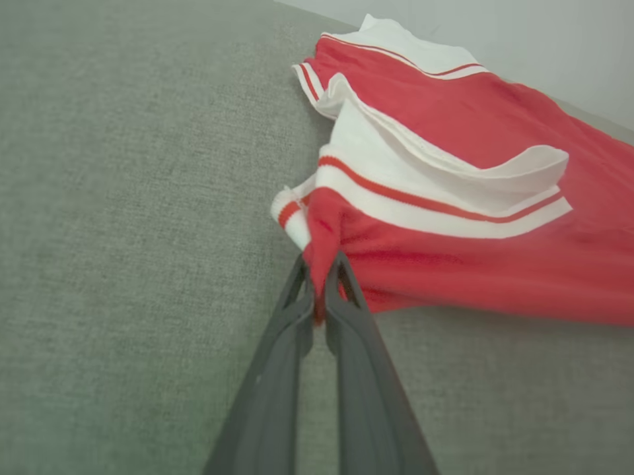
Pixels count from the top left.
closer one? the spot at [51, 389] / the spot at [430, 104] the spot at [51, 389]
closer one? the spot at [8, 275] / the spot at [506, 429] the spot at [8, 275]
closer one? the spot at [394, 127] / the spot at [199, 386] the spot at [199, 386]
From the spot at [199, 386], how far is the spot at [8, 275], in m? roughly 0.080 m
